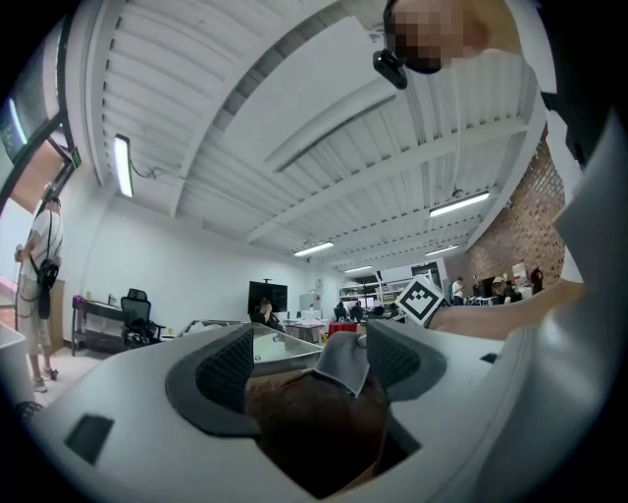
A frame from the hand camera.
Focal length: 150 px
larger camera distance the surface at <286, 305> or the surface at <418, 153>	surface at <286, 305>
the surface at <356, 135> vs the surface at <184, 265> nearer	surface at <356, 135>
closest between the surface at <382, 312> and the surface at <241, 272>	surface at <382, 312>
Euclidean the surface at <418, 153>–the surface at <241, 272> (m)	4.10
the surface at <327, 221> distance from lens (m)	3.27
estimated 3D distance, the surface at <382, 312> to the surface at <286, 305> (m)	2.42
